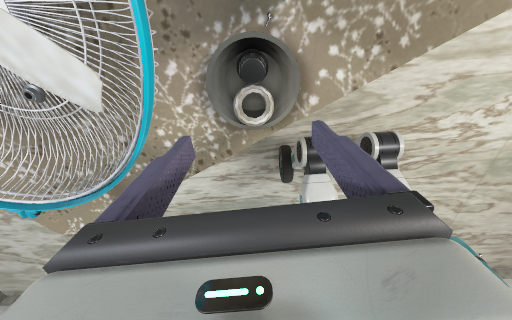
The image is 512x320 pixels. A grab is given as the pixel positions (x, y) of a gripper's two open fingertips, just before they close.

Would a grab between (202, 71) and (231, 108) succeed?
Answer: No

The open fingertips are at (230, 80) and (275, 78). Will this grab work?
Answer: Yes

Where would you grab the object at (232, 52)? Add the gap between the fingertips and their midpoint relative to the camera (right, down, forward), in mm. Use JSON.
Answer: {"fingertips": [[229, 85], [277, 83]], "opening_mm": 63, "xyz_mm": [-3, -101, 275]}

